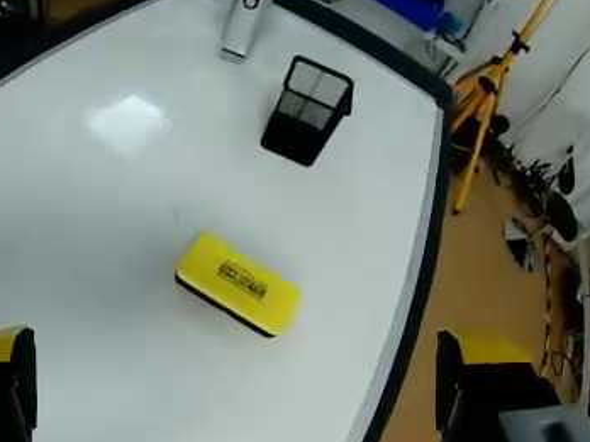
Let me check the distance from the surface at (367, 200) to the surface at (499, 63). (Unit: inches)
74.0 in.
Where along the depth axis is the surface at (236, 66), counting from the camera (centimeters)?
49.7 cm.
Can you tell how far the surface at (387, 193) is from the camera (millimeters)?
472 mm.
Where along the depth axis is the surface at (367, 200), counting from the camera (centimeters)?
45.2 cm.
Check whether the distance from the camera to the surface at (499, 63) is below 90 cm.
Nope.
